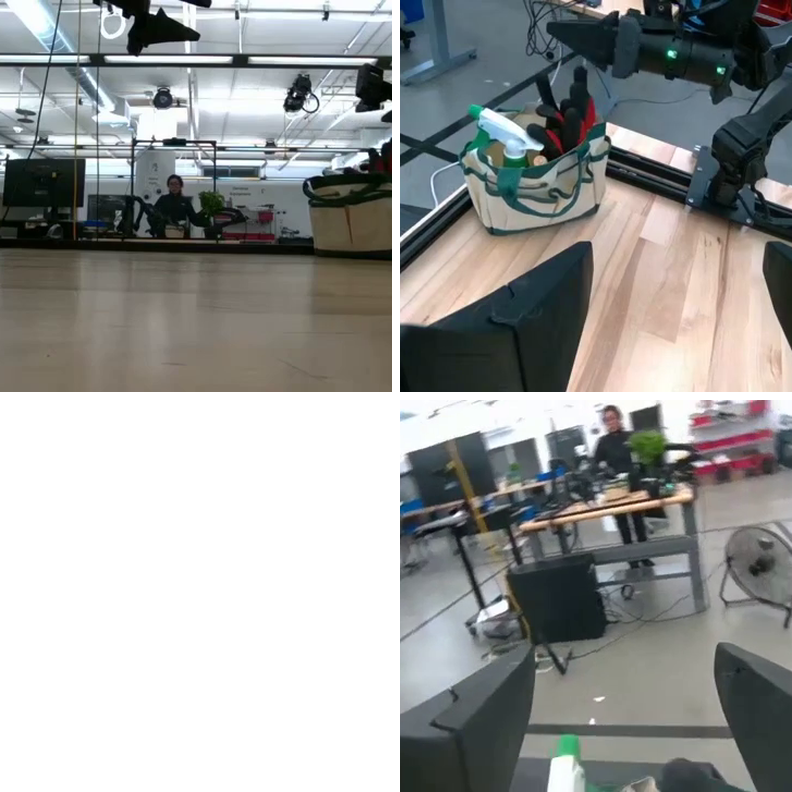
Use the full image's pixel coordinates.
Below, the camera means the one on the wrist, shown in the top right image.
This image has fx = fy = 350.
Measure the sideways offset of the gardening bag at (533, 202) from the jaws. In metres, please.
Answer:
left 0.156
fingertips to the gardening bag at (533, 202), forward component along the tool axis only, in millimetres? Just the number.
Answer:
311
